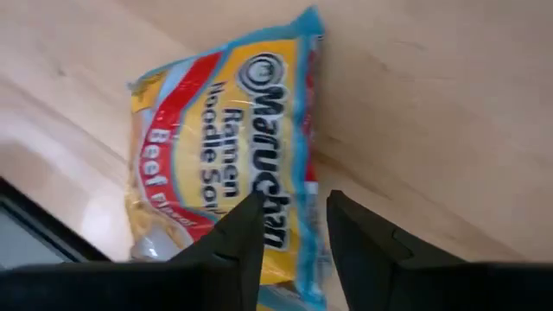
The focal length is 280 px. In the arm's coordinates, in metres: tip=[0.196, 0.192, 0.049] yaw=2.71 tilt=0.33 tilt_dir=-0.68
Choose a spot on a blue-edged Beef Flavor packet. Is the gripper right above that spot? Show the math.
Blue-edged Beef Flavor packet: at (224, 164)
Where the gripper would land: (307, 196)
Offset right in the picture ≈ -0.034 m
Offset up in the picture ≈ 0.013 m
Picture right, in the arm's axes = (cos(yaw), sin(yaw)) = (cos(2.71), sin(2.71)) = (-0.908, 0.418)
Picture up, in the arm's axes = (-sin(yaw), cos(yaw)) = (-0.418, -0.908)
Move = offset right × picture right + offset up × picture up = -0.034 × (-0.908, 0.418) + 0.013 × (-0.418, -0.908) = (0.025, -0.026) m
Goal = tip + move = (0.196, 0.192) + (0.025, -0.026) = (0.221, 0.166) m
Distance to move = √(0.025² + (-0.026)²) = 0.036 m
Lined up (within 0.02 m)? 0.036 ≥ 0.02, so no
